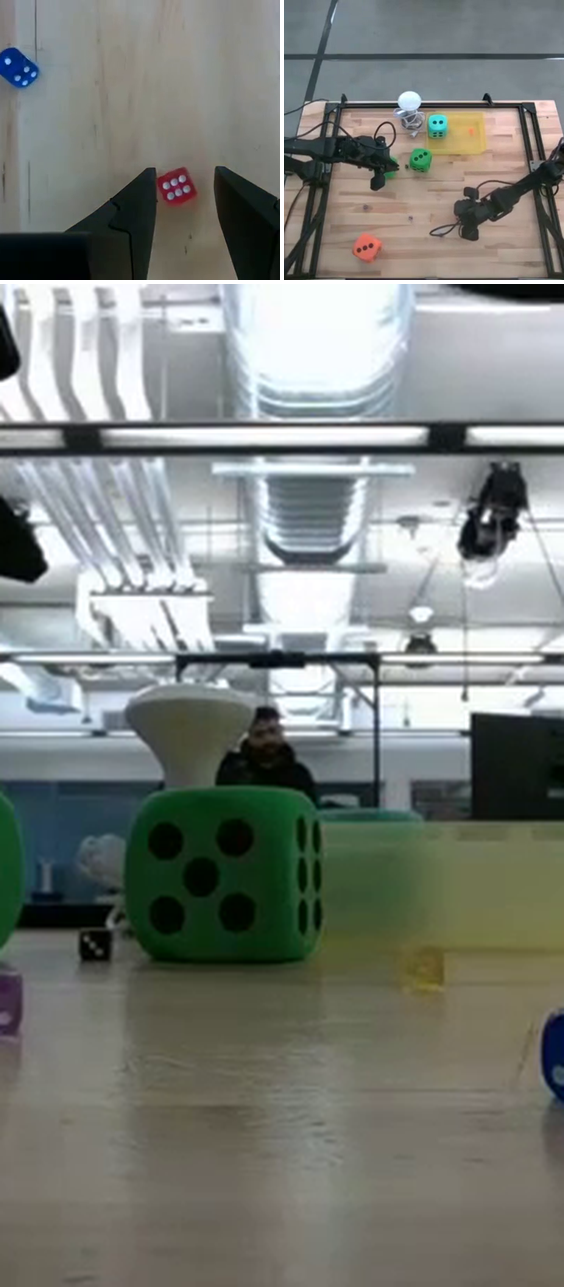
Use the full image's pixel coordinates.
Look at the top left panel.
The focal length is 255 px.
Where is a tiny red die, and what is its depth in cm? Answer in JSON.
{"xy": [176, 186], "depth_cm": 11.5}
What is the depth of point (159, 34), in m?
0.13
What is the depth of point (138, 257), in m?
0.07
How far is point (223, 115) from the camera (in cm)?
12.4
